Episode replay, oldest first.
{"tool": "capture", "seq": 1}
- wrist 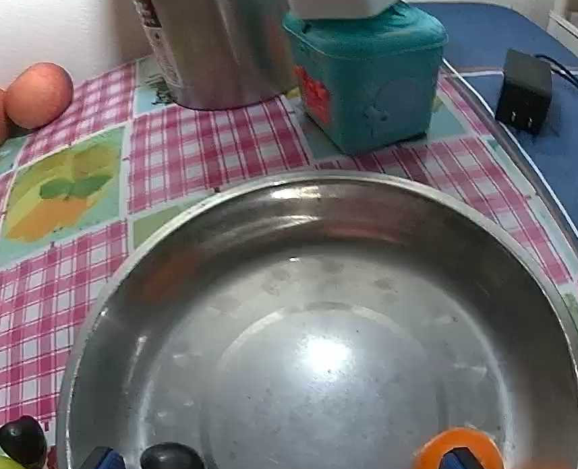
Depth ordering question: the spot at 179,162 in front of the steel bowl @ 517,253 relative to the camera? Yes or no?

No.

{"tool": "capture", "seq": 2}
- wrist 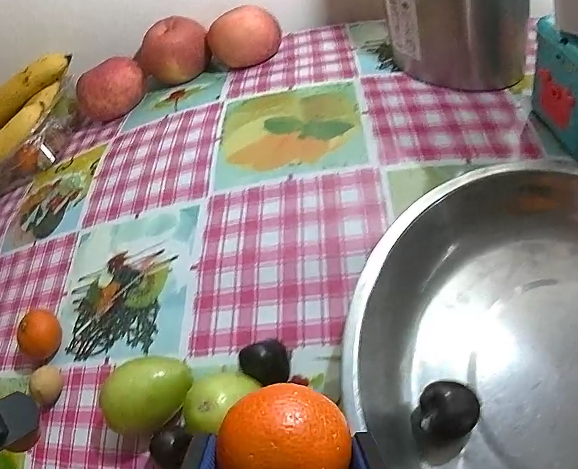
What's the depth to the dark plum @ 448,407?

I'd estimate 156 millimetres.

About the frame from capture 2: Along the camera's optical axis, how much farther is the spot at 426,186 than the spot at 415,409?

by 80 millimetres

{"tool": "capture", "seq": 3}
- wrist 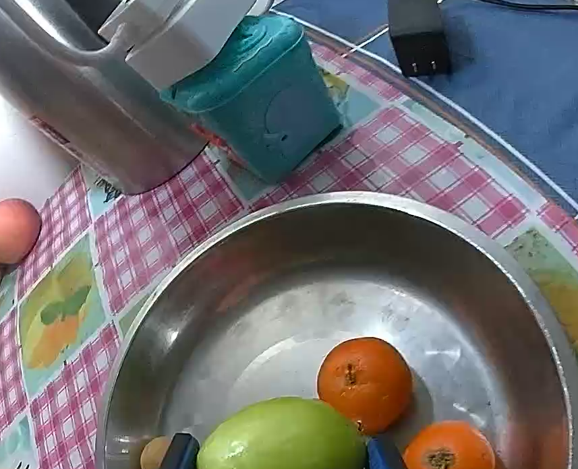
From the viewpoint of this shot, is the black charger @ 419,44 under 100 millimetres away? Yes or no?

No.

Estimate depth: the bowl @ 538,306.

Depth: 133 millimetres.

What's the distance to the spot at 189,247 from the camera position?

Roughly 273 millimetres from the viewpoint.

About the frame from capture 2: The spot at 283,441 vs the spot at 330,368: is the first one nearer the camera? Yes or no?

Yes.

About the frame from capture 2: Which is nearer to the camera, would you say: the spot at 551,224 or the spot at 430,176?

The spot at 551,224 is in front.

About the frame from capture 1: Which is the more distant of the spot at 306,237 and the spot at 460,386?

I'd go with the spot at 306,237.

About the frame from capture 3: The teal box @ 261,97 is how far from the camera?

The depth is 219 millimetres.

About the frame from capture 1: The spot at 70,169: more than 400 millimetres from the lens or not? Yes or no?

No.

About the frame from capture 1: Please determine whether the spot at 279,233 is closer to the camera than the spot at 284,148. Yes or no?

Yes.

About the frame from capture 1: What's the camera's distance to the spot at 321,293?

The depth is 208 millimetres.

